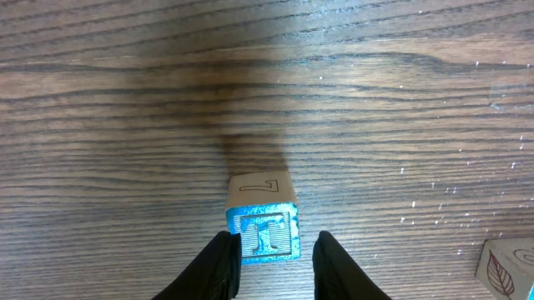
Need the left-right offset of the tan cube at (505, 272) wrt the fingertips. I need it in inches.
5.1 to the right
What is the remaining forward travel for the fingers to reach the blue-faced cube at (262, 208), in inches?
0.6
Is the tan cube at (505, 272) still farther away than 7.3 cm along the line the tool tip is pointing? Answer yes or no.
No
